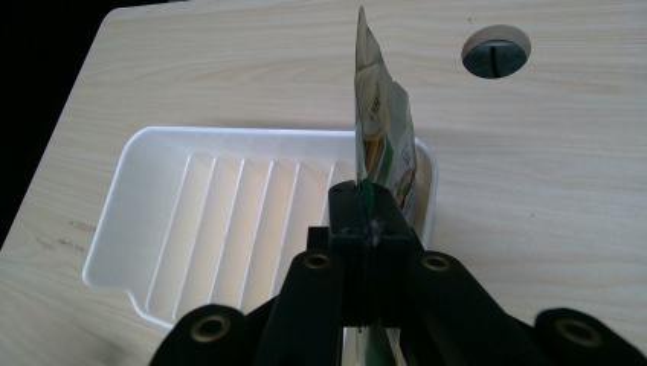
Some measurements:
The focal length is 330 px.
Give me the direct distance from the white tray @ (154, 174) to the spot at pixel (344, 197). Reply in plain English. The distance separating the white tray @ (154, 174) and the spot at pixel (344, 197) is roughly 22.1 cm.
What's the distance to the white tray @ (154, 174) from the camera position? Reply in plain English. The distance from the camera to the white tray @ (154, 174) is 26.9 cm.
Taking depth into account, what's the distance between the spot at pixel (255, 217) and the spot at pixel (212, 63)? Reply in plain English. Going straight from the spot at pixel (255, 217) to the spot at pixel (212, 63) covers 23.5 cm.
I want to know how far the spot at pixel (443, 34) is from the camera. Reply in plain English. The distance between the lens and the spot at pixel (443, 34) is 28.3 cm.
